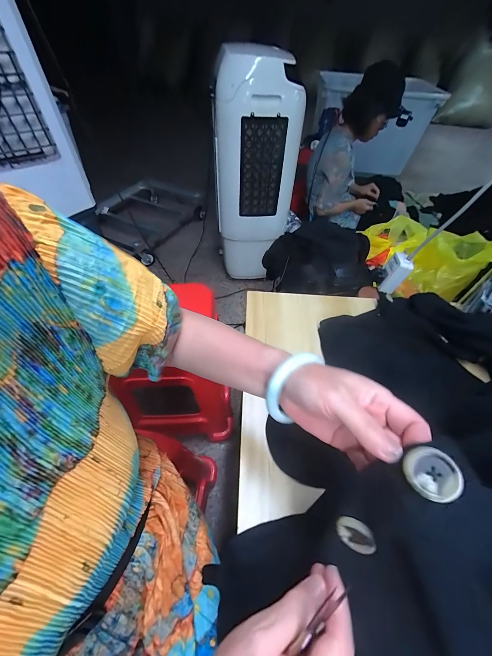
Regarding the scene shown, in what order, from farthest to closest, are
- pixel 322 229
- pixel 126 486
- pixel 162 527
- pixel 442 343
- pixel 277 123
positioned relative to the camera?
pixel 277 123 > pixel 322 229 > pixel 442 343 > pixel 162 527 > pixel 126 486

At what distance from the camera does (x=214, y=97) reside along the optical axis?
1.000 meters

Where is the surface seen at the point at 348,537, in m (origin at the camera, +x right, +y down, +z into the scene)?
(0.076, 0.156, 0.191)

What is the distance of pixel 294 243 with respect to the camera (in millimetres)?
840

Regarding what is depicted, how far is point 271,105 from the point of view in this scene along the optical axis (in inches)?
36.99

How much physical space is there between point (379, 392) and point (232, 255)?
1.330 meters

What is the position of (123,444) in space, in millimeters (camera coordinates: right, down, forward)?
(-110, 105, 230)

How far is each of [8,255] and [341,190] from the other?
57.30 inches

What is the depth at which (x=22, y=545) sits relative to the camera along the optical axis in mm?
160

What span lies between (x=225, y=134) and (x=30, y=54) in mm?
650

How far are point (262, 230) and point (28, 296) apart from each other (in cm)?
123.0

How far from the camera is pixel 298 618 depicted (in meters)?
0.165

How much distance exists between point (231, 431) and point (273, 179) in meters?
1.088

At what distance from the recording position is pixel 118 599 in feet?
0.984

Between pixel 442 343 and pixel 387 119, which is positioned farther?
pixel 387 119

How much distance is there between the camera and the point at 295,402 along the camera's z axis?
222 mm

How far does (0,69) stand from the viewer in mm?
807

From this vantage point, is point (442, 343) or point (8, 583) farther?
point (442, 343)

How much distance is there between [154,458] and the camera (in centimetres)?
37.8

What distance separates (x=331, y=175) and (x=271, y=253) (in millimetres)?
612

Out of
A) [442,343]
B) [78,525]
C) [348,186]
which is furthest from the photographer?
[348,186]

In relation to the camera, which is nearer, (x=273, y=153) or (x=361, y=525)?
(x=361, y=525)

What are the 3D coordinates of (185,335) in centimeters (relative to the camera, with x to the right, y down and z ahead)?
(-7.5, 0.9, 31.9)
